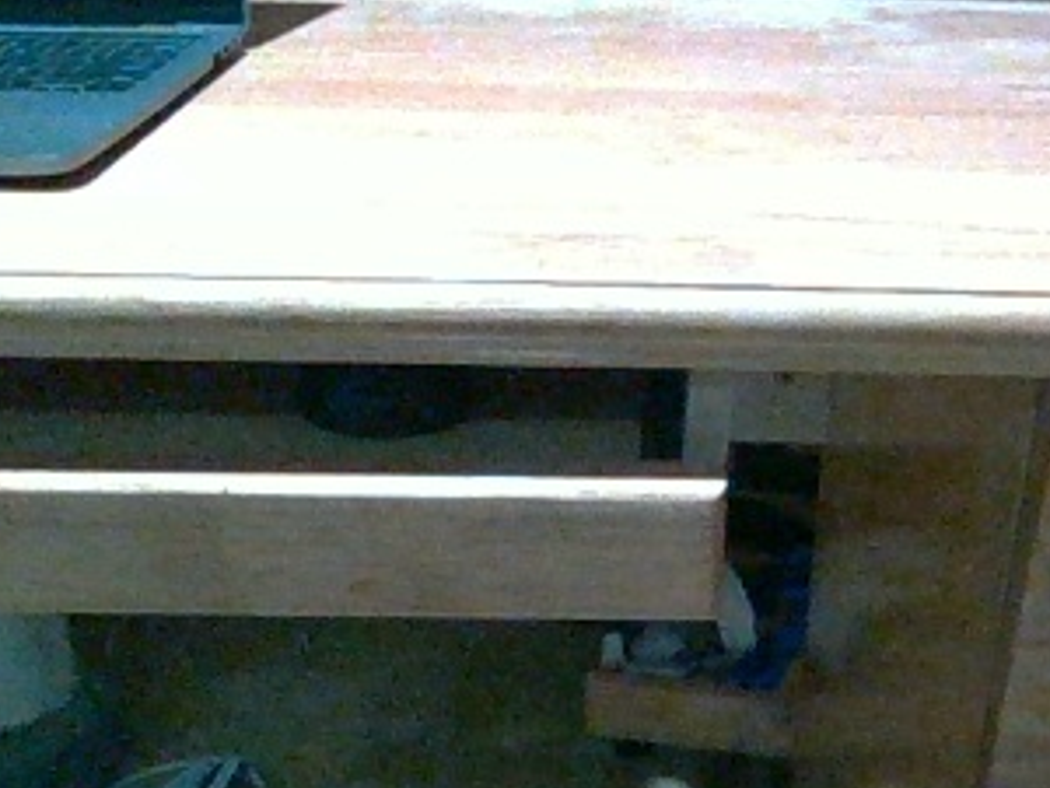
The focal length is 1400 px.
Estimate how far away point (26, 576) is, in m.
0.375
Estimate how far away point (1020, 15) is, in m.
0.730
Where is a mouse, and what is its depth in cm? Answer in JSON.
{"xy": [397, 401], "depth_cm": 39.4}
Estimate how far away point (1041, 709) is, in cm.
47.1
